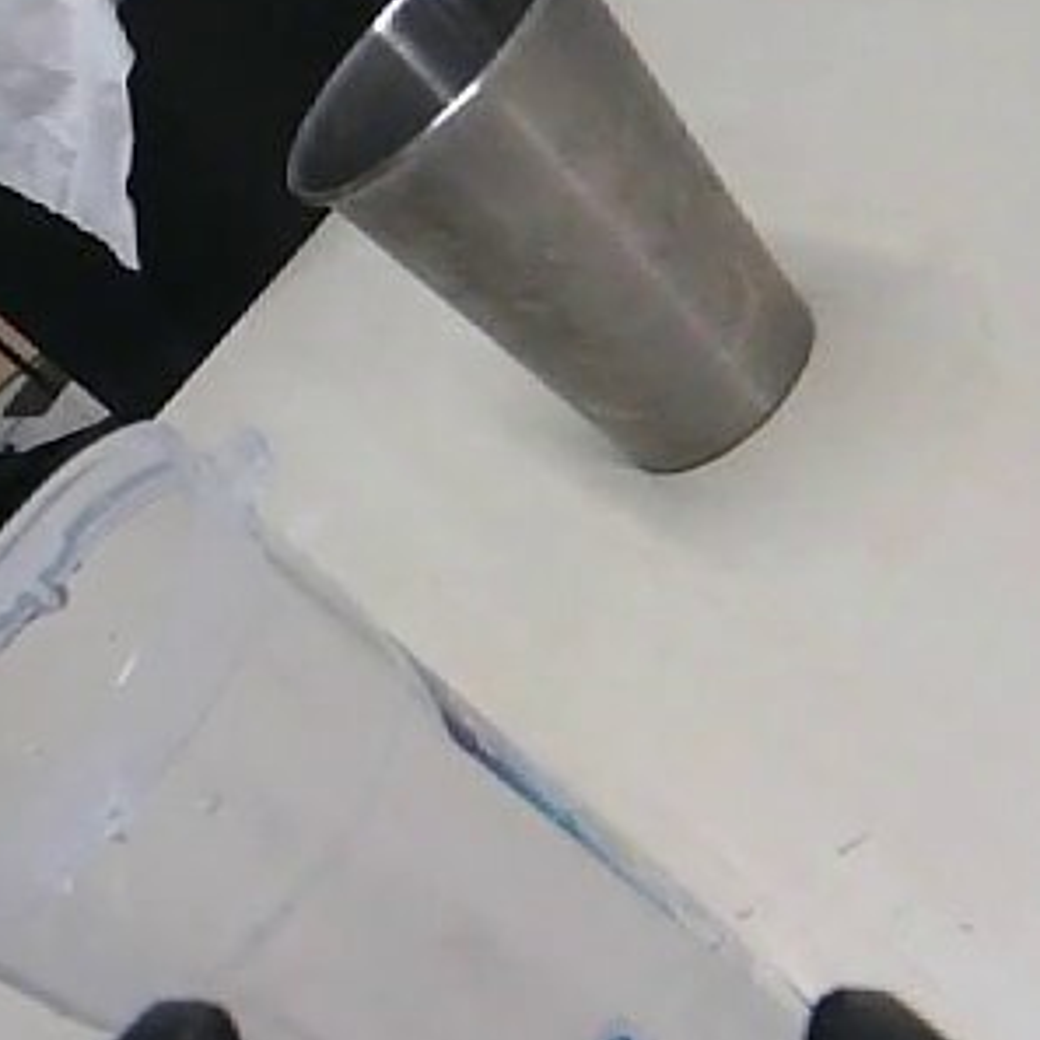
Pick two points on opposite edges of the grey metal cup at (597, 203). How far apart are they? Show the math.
Real size ≈ 13.7 cm
Endpoints: (375, 27), (803, 366)
Size in pixels = √((803 − 375)² + (366 − 27)²) = 546 px
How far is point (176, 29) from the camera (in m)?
0.692
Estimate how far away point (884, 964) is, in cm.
32.1
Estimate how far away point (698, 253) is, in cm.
41.6
